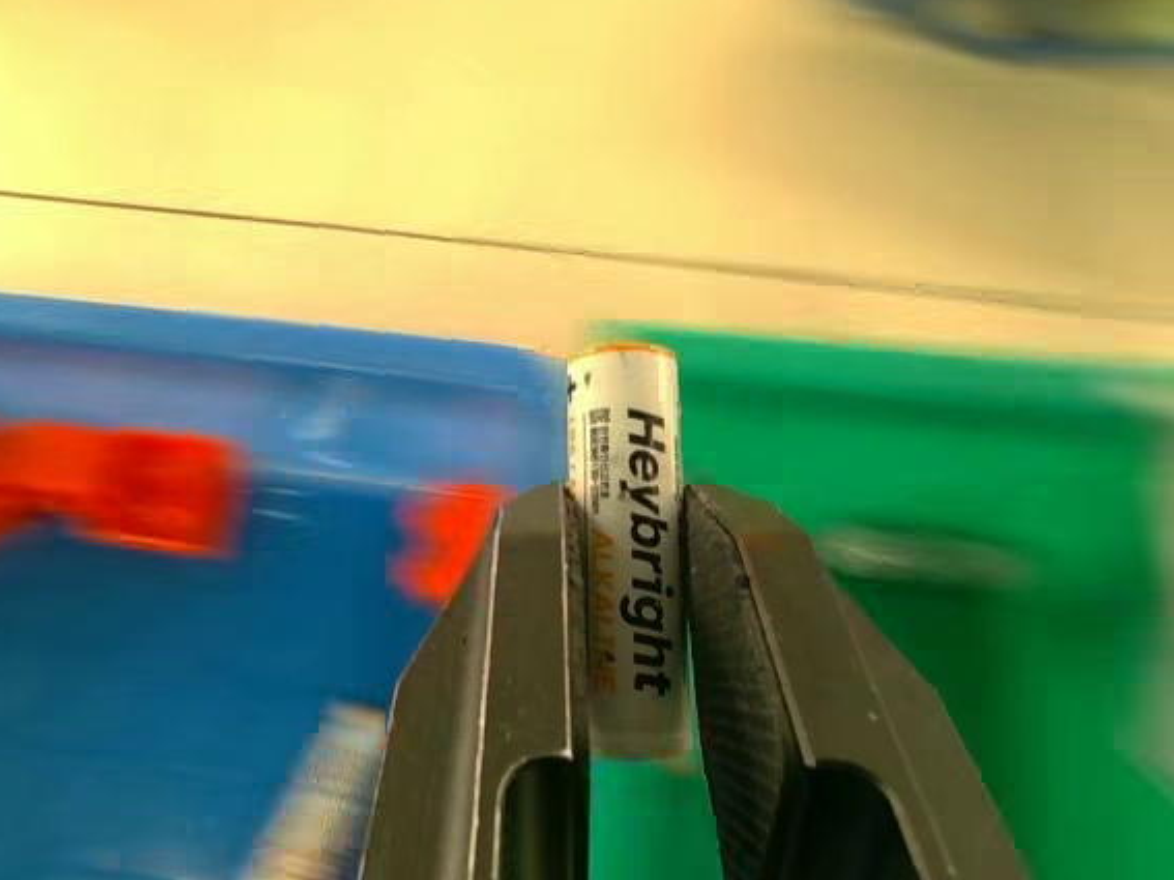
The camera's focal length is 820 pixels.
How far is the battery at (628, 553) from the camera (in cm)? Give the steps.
True size ≈ 4.6 cm
Opposite edges: (620, 344), (637, 758)
Size in pixels = sqrt((637 - 620)^2 + (758 - 344)^2) = 414 px
Depth = focal length * true size / size in pixels = 820 * 4.6 / 414 = 9.1 cm
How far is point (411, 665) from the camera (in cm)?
6.7
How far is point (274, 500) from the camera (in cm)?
23.0
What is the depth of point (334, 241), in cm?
26.2
